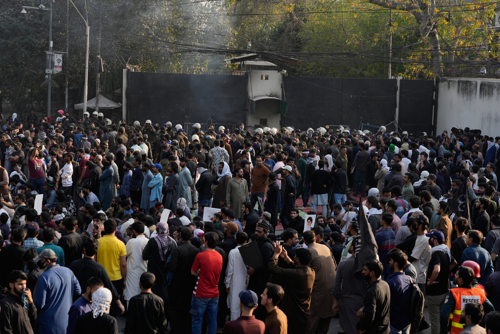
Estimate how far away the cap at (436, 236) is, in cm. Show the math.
Opposite edges: (425, 233), (443, 243)
Actual size ≈ 27.7 cm
Size in pixels = √((443 − 425)² + (243 − 233)²) = 21 px
Focal length ≈ 860 px
Distance = focal length × actual size / size in pixels = 860 × 27.7 / 21 = 1134.4 cm
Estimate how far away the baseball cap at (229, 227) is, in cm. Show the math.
Opposite edges: (221, 222), (235, 233)
Actual size ≈ 26.9 cm
Size in pixels = √((235 − 221)² + (233 − 222)²) = 18 px
Distance = focal length × actual size / size in pixels = 860 × 26.9 / 18 = 1285.2 cm
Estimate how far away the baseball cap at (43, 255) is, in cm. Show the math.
Opposite edges: (33, 258), (57, 258)
Actual size ≈ 28.2 cm
Size in pixels = 57 − 33 = 24 px
Distance = focal length × actual size / size in pixels = 860 × 28.2 / 24 = 1010.5 cm
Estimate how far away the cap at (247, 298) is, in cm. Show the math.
Opposite edges: (239, 297), (258, 297)
Actual size ≈ 18.9 cm
Size in pixels = 258 − 239 = 19 px
Distance = focal length × actual size / size in pixels = 860 × 18.9 / 19 = 855.5 cm
